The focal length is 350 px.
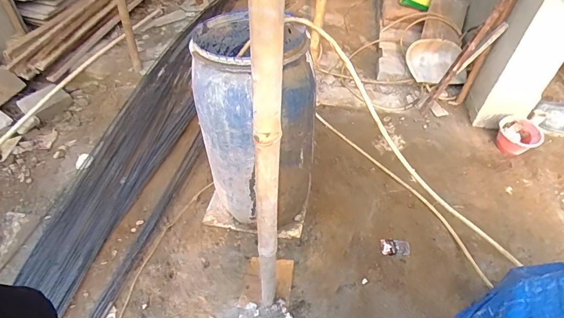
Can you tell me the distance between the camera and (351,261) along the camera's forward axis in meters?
1.64

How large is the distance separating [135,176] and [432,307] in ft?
5.49

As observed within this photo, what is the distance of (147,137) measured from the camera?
2.26 m

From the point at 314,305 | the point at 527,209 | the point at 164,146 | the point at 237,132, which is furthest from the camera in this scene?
the point at 164,146

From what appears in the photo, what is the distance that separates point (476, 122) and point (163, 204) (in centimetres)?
203.0

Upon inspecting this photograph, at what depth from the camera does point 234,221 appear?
1799 millimetres

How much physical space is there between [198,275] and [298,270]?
0.47 m

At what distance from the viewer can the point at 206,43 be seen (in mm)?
1440

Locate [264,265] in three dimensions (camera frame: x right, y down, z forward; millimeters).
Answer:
(-59, 357, 1174)

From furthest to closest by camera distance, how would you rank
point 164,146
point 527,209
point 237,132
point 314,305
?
point 164,146 → point 527,209 → point 314,305 → point 237,132

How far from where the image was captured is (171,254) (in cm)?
168.4

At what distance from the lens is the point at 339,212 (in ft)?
5.99

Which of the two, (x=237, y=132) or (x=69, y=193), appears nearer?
(x=237, y=132)

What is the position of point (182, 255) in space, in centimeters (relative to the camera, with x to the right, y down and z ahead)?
(-48.1, 46.5, 168.7)

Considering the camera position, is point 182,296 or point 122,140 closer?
point 182,296

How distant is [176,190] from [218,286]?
646 millimetres

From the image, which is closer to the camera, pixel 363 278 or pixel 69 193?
pixel 363 278

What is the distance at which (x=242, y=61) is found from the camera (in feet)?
3.64

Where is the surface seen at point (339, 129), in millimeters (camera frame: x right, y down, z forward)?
(386, -196, 2316)

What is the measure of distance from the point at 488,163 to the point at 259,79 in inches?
76.89

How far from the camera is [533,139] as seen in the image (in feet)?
6.83

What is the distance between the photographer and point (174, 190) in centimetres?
197.4

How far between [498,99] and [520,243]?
939 mm
